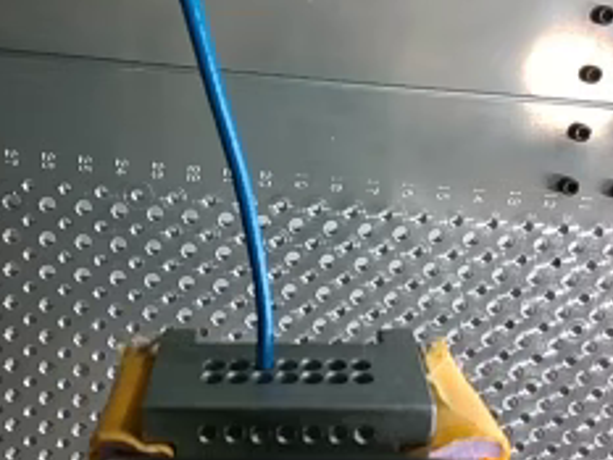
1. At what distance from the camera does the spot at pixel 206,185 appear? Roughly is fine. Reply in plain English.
As far as I can tell, the spot at pixel 206,185 is 439 millimeters from the camera.
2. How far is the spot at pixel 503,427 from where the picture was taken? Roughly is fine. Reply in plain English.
Along the camera's viewing axis, the spot at pixel 503,427 is 490 millimeters out.
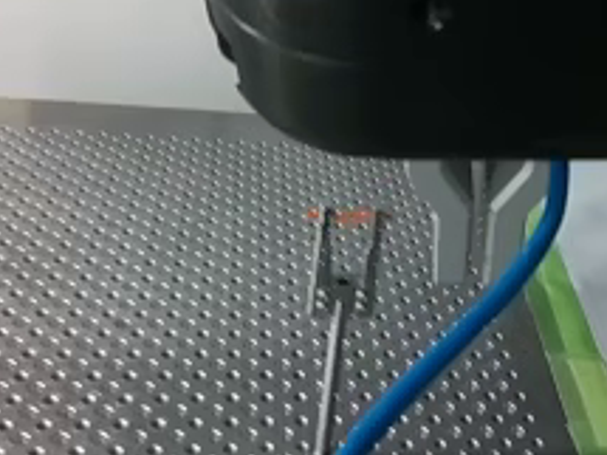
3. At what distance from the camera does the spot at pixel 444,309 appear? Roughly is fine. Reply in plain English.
As far as I can tell, the spot at pixel 444,309 is 609 millimeters from the camera.
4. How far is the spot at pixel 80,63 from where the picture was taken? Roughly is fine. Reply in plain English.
Along the camera's viewing axis, the spot at pixel 80,63 is 1310 millimeters out.
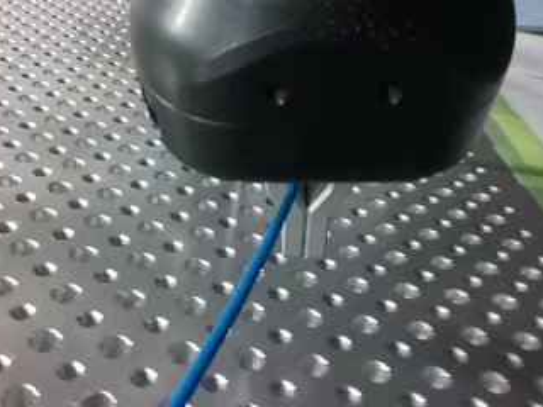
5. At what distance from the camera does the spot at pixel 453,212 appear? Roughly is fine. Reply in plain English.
As far as I can tell, the spot at pixel 453,212 is 255 millimeters from the camera.
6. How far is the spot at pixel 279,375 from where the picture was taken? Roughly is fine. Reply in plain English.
Along the camera's viewing axis, the spot at pixel 279,375 is 153 millimeters out.
